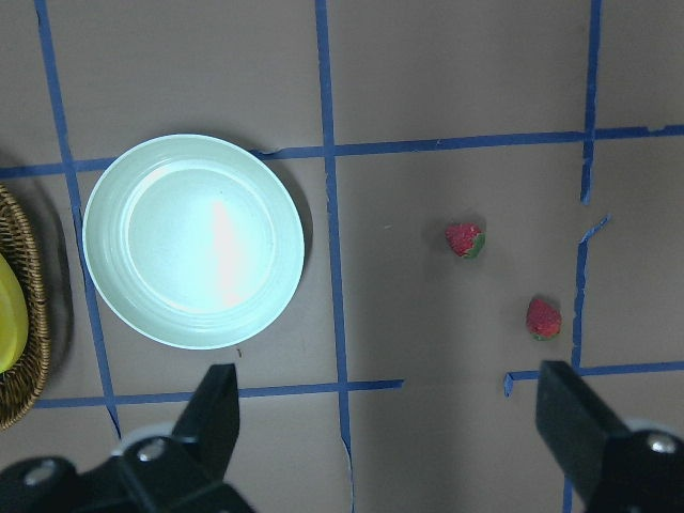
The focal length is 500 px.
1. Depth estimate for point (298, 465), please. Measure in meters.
0.530m
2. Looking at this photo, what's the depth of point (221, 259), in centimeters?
47.2cm
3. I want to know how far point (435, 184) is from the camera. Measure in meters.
0.465m
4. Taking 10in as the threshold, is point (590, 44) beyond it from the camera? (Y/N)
Y
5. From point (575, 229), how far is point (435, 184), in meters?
0.143m
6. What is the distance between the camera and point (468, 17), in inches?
17.0in
